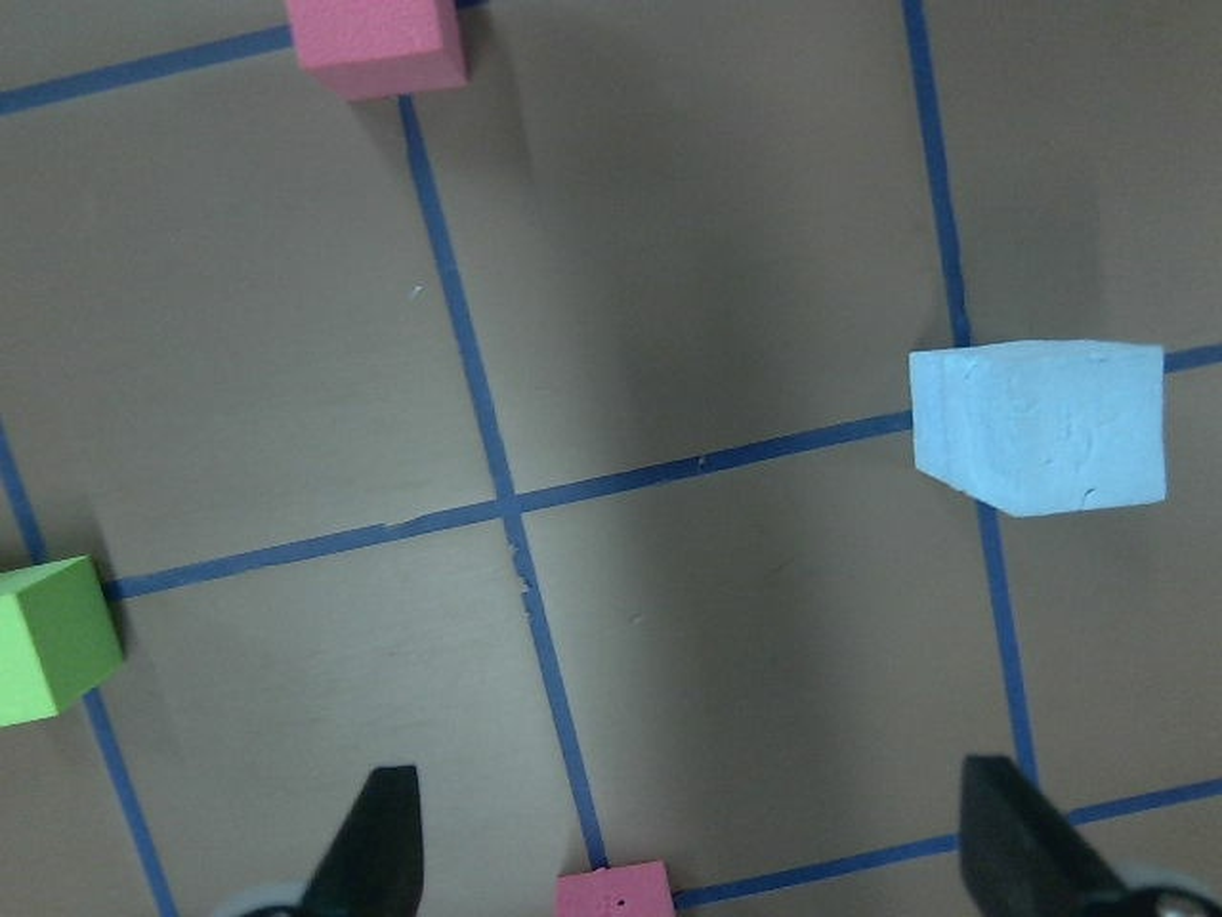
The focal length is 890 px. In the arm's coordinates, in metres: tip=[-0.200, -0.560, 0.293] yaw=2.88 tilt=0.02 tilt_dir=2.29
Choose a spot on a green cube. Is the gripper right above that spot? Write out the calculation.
Green cube: at (62, 650)
Where the gripper would land: (636, 503)
Gap right in the picture ≈ -0.276 m
Gap up in the picture ≈ -0.056 m
Picture right, in the arm's axes = (cos(yaw), sin(yaw)) = (cos(2.88), sin(2.88)) = (-0.966, 0.259)
Picture up, in the arm's axes = (-sin(yaw), cos(yaw)) = (-0.259, -0.966)
Move = gap right · picture right + gap up · picture up = -0.276 · (-0.966, 0.259) + (-0.056) · (-0.259, -0.966) = (0.281, -0.017) m
Goal = tip + move = (-0.200, -0.560) + (0.281, -0.017) = (0.081, -0.577) m
Distance to move = √(0.281² + (-0.017)²) = 0.282 m
Lined up (within 0.02 m)? 0.282 ≥ 0.02, so no
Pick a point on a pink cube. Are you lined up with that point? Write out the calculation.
Pink cube: at (625, 889)
Where the gripper would land: (636, 503)
Gap right in the picture ≈ -0.010 m
Gap up in the picture ≈ -0.206 m
Picture right, in the arm's axes = (cos(yaw), sin(yaw)) = (cos(2.88), sin(2.88)) = (-0.966, 0.259)
Picture up, in the arm's axes = (-sin(yaw), cos(yaw)) = (-0.259, -0.966)
Move = gap right · picture right + gap up · picture up = -0.010 · (-0.966, 0.259) + (-0.206) · (-0.259, -0.966) = (0.063, 0.196) m
Goal = tip + move = (-0.200, -0.560) + (0.063, 0.196) = (-0.137, -0.364) m
Distance to move = √(0.063² + 0.196²) = 0.206 m
Lined up (within 0.02 m)? 0.206 ≥ 0.02, so no
